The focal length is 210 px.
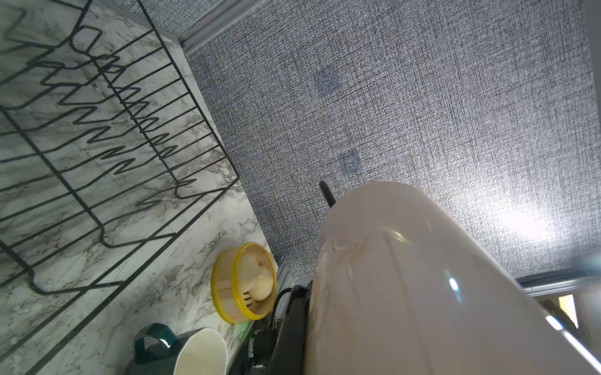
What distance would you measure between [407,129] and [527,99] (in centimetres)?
28.4

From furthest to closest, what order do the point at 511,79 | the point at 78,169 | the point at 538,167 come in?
the point at 538,167 → the point at 511,79 → the point at 78,169

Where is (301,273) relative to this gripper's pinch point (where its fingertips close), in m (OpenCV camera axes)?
(-0.029, 0.236, 0.703)

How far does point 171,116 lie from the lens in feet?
1.589

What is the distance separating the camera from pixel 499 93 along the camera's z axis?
0.538 metres

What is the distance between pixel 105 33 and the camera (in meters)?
0.399

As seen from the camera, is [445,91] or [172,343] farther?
[445,91]

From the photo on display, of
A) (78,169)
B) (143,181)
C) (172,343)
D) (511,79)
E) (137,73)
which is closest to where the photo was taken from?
(172,343)

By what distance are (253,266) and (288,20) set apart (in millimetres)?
622

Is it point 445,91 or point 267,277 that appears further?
point 445,91

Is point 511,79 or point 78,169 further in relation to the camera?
point 511,79

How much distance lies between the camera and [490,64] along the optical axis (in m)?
0.526

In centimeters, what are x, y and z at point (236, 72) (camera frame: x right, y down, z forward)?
(-22.5, -35.0, 65.2)

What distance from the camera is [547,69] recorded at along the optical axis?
509 mm

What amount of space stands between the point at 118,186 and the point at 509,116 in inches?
34.37

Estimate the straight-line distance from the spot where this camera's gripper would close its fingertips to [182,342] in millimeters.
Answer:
255

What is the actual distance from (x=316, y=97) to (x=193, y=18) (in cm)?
40.3

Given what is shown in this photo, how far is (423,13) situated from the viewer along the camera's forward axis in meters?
0.526

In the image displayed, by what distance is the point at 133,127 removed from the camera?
0.387 metres

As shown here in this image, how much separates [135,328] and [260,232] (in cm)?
39.8

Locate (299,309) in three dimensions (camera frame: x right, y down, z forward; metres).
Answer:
(-0.004, 0.043, 0.083)

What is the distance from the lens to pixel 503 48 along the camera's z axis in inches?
20.22

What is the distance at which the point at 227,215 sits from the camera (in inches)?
22.04

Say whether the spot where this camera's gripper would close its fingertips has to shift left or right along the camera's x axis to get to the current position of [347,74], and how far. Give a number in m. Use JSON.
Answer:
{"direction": "right", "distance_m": 0.110}

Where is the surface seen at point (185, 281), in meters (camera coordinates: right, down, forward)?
(-0.233, 0.156, 0.393)

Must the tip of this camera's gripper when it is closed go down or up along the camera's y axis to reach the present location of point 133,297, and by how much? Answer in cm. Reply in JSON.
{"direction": "down", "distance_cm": 9.5}

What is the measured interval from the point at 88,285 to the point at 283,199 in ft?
1.669
